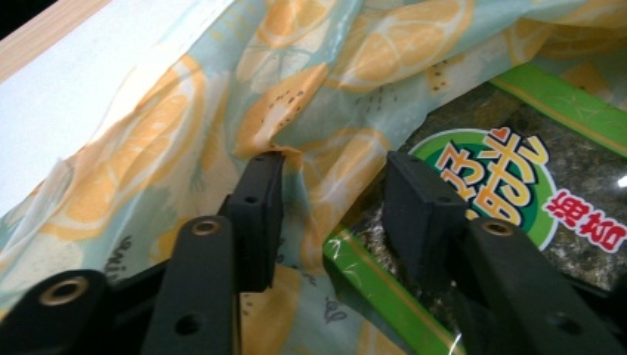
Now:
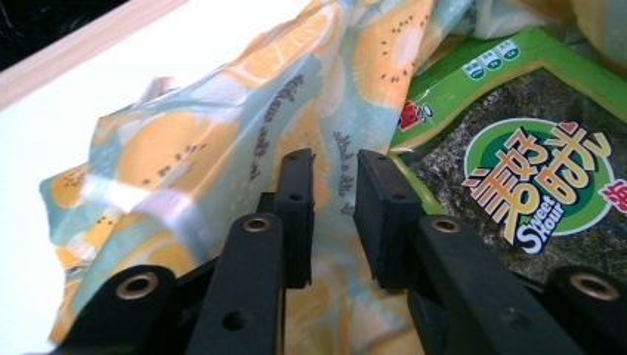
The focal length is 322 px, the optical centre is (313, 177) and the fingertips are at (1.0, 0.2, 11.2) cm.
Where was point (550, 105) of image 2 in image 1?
[479, 110]
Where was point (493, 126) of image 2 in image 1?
[422, 144]
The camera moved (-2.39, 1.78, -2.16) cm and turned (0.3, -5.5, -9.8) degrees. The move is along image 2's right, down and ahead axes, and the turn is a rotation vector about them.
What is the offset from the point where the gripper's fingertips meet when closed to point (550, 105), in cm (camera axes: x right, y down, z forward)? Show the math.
In image 1: (479, 110)
Lens distortion: small
Without the rotation = (479, 110) rotated by (-0.3, 5.5, 9.8) degrees = (530, 142)
Parallax in y = 142 - 105 = 37 px
Pixels from centre = 142 - 177 = -35 px
Depth = (focal length * move down - pixels from centre * move ahead) / parallax = (322 * 1.78 - (-35) * (-2.16)) / 37 = (573.16 - 75.6) / 37 = 497.56 / 37 = 13.4 cm
Right of the camera = (x - centre x) * depth / focal length = (550 - 313) * 13.4 / 322 = 9.9 cm
Down from the camera = (y - centre y) * depth / focal length = (105 - 177) * 13.4 / 322 = -3.0 cm
Offset = (right, down, depth) - fingertips = (9.9, -3.0, 13.4) - (1.0, 0.2, 11.2) = (8.9, -3.2, 2.2) cm
Between the fingers? no
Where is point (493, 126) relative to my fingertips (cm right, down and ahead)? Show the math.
In image 1: (422, 144)
Lens distortion: small
Without the rotation = (422, 144) rotated by (-0.3, 5.5, 9.8) degrees = (462, 167)
Parallax in y = 167 - 126 = 41 px
Pixels from centre = 167 - 177 = -10 px
Depth = (focal length * move down - pixels from centre * move ahead) / parallax = (322 * 1.78 - (-10) * (-2.16)) / 41 = (573.16 - 21.6) / 41 = 551.56 / 41 = 13.5 cm
Right of the camera = (x - centre x) * depth / focal length = (493 - 313) * 13.5 / 322 = 7.5 cm
Down from the camera = (y - centre y) * depth / focal length = (126 - 177) * 13.5 / 322 = -2.1 cm
Offset = (right, down, depth) - fingertips = (7.5, -2.1, 13.5) - (1.0, 0.2, 11.2) = (6.5, -2.3, 2.3) cm
Between the fingers? no
